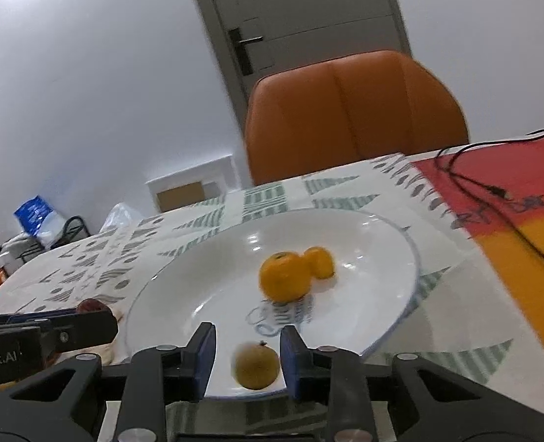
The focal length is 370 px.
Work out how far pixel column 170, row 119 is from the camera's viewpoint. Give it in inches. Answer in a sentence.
Measured from the camera, pixel column 170, row 119 is 65.6 in away.
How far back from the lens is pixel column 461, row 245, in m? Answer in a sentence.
The z-distance from the camera to pixel column 461, row 245 is 0.247 m.
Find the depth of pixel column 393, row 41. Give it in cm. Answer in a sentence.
The camera sees pixel column 393, row 41 at a depth of 149.7 cm.
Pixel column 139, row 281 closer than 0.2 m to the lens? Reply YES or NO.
NO
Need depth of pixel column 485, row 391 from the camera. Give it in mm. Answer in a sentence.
In this image, the depth of pixel column 485, row 391 is roughly 66 mm.
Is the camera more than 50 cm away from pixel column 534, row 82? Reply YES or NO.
YES
